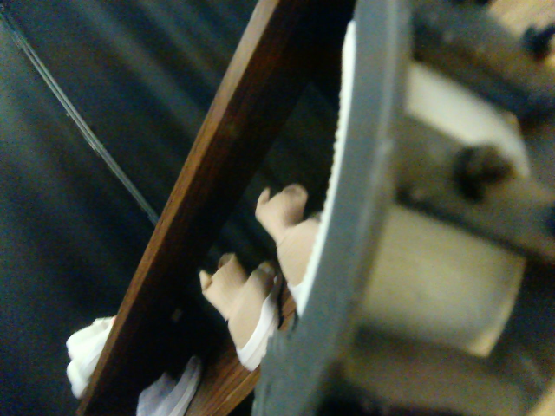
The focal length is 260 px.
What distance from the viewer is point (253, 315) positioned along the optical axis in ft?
0.669

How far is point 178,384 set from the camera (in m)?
0.339

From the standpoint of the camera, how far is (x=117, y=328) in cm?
27.4

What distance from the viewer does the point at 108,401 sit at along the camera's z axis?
350mm

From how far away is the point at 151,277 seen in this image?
0.806 ft
